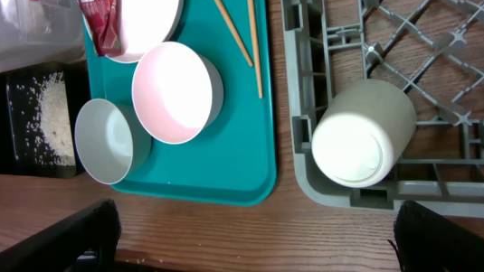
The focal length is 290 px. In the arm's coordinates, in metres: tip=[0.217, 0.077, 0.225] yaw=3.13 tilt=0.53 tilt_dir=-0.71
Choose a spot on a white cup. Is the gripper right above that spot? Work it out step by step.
White cup: pixel (365, 126)
Going straight down, the gripper lands at: (327, 142)
Offset right in the image ≈ 0.025 m
Offset up in the image ≈ 0.013 m
Image right, in the arm's axes = (cos(yaw), sin(yaw)) = (cos(3.13), sin(3.13)) = (-1.000, 0.012)
Image up, in the arm's axes = (-sin(yaw), cos(yaw)) = (-0.012, -1.000)
Move = offset right × image right + offset up × image up = 0.025 × (-1.000, 0.012) + 0.013 × (-0.012, -1.000) = (-0.025, -0.013) m
New position = tip + move = (0.217, 0.077) + (-0.025, -0.013) = (0.192, 0.064) m
Distance to move = √((-0.025)² + (-0.013)²) = 0.028 m
Lined up (within 0.02 m)? 0.028 ≥ 0.02, so no
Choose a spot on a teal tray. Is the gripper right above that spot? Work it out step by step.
Teal tray: pixel (217, 169)
Going straight down, the gripper lands at: (327, 142)
Offset right in the image ≈ -0.161 m
Offset up in the image ≈ -0.073 m
Image right, in the arm's axes = (cos(yaw), sin(yaw)) = (cos(3.13), sin(3.13)) = (-1.000, 0.012)
Image up, in the arm's axes = (-sin(yaw), cos(yaw)) = (-0.012, -1.000)
Move = offset right × image right + offset up × image up = -0.161 × (-1.000, 0.012) + (-0.073) × (-0.012, -1.000) = (0.162, 0.071) m
New position = tip + move = (0.217, 0.077) + (0.162, 0.071) = (0.379, 0.148) m
Distance to move = √(0.162² + 0.071²) = 0.177 m
Lined up (within 0.02 m)? 0.177 ≥ 0.02, so no
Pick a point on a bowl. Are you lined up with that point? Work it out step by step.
Bowl: pixel (177, 82)
Going straight down, the gripper lands at: (327, 142)
Offset right in the image ≈ -0.214 m
Offset up in the image ≈ 0.039 m
Image right, in the arm's axes = (cos(yaw), sin(yaw)) = (cos(3.13), sin(3.13)) = (-1.000, 0.012)
Image up, in the arm's axes = (-sin(yaw), cos(yaw)) = (-0.012, -1.000)
Move = offset right × image right + offset up × image up = -0.214 × (-1.000, 0.012) + 0.039 × (-0.012, -1.000) = (0.214, -0.042) m
New position = tip + move = (0.217, 0.077) + (0.214, -0.042) = (0.431, 0.035) m
Distance to move = √(0.214² + (-0.042)²) = 0.218 m
Lined up (within 0.02 m)? 0.218 ≥ 0.02, so no
